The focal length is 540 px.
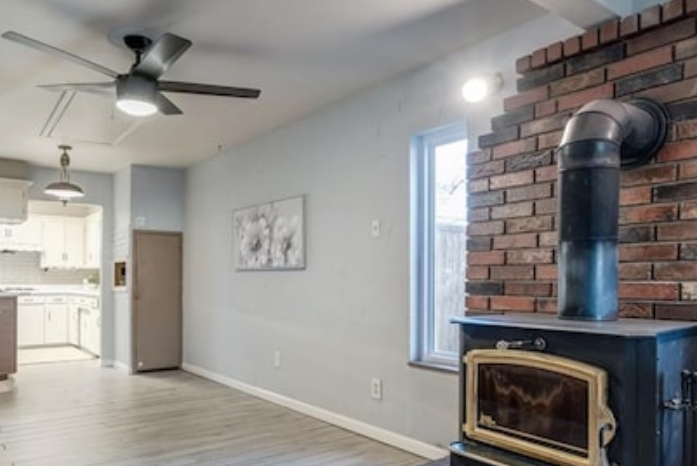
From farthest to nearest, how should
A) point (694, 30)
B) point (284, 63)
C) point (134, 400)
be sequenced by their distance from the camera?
point (134, 400) > point (284, 63) > point (694, 30)

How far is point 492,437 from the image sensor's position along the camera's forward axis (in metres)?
1.89

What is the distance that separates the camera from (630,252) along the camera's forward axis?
7.57 feet

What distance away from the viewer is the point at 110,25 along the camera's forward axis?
289 centimetres

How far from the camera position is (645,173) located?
230 centimetres

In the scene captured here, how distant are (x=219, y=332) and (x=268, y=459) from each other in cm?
268

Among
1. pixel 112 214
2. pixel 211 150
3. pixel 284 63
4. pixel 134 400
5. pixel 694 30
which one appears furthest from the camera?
pixel 112 214

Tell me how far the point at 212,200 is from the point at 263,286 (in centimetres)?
145

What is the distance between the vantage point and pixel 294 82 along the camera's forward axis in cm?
381

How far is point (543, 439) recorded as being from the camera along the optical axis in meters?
1.76

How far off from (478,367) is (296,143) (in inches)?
122

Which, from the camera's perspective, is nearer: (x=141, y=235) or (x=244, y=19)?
(x=244, y=19)

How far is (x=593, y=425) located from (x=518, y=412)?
0.28m

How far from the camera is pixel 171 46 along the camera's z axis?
2656 mm

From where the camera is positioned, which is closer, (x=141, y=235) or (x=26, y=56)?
(x=26, y=56)

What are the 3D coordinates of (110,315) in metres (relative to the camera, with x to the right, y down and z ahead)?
(-3.02, 1.05, 6.65)

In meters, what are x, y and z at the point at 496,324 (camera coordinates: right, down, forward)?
(0.52, 0.33, 1.92)

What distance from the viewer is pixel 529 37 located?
115 inches

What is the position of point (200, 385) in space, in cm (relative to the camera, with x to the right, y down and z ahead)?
(-155, 160, 549)

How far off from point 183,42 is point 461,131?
1.66m

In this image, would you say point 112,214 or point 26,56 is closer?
point 26,56

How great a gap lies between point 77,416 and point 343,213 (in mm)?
2677

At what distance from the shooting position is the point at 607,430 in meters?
1.60
